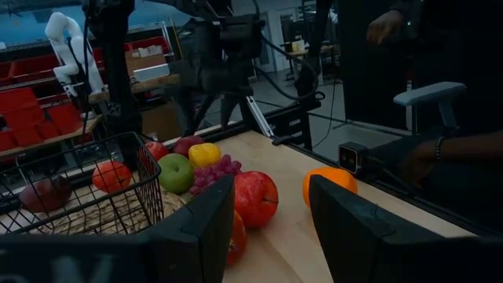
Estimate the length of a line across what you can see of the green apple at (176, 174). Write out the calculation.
Real span ≈ 8.2 cm
Opposite edges: (176, 153), (176, 193)
Span in the image = 193 - 153 = 40 px
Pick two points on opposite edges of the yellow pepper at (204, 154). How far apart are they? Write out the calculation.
Real span ≈ 6.6 cm
Opposite edges: (189, 157), (220, 152)
Span in the image = √((220 - 189)² + (157 - 152)²) = 31 px
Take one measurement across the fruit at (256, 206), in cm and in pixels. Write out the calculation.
Real span ≈ 8.0 cm
Opposite edges: (256, 171), (257, 227)
Span in the image = √((257 - 256)² + (227 - 171)²) = 56 px
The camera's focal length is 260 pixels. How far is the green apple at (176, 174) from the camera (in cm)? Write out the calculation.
Depth = focal length · real span / span in the image = 260 · 8.2 / 40 = 53.3 cm
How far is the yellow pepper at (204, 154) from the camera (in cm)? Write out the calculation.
Depth = focal length · real span / span in the image = 260 · 6.6 / 31 = 55.4 cm
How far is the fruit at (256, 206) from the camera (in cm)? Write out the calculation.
Depth = focal length · real span / span in the image = 260 · 8.0 / 56 = 37.1 cm
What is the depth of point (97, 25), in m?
0.542
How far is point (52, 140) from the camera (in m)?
2.052
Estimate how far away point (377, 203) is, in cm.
38.0
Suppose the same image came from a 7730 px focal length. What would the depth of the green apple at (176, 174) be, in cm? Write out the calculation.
Depth = focal length · real span / span in the image = 7730 · 8.2 / 40 = 1584.6 cm
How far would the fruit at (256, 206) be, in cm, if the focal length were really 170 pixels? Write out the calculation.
Depth = focal length · real span / span in the image = 170 · 8.0 / 56 = 24.3 cm
